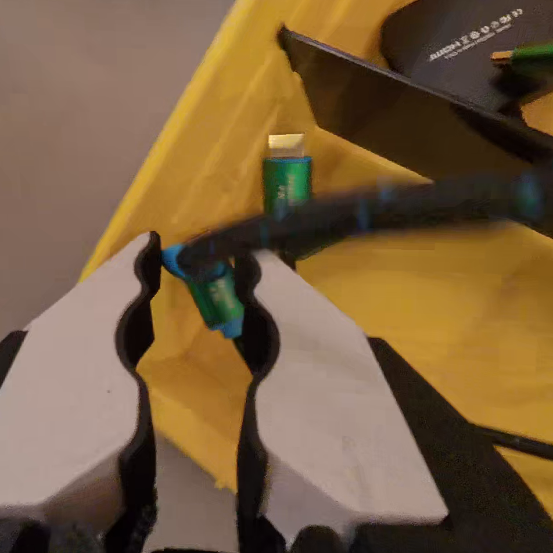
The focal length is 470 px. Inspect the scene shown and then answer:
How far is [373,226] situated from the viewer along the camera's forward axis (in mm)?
91

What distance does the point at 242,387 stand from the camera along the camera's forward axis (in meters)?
0.23

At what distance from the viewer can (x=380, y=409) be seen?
0.270 feet

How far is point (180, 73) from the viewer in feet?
0.83

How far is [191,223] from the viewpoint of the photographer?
0.17m

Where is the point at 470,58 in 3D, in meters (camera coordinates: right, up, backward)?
(0.076, 0.089, -0.212)

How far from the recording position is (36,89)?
10.65 inches

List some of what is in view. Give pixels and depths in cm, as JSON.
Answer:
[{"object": "yellow bin", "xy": [241, 44], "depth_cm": 14.4}, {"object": "flat black panel", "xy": [392, 104], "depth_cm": 16.7}, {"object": "black box", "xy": [483, 14], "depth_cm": 21.3}, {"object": "green HDMI plug", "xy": [218, 298], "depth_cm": 17.2}]

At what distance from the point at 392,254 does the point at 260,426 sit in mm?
164

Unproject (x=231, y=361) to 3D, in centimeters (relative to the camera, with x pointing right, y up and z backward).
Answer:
(-2.4, -4.3, -23.4)

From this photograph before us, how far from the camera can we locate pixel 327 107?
0.20 meters

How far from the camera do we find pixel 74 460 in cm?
6.4
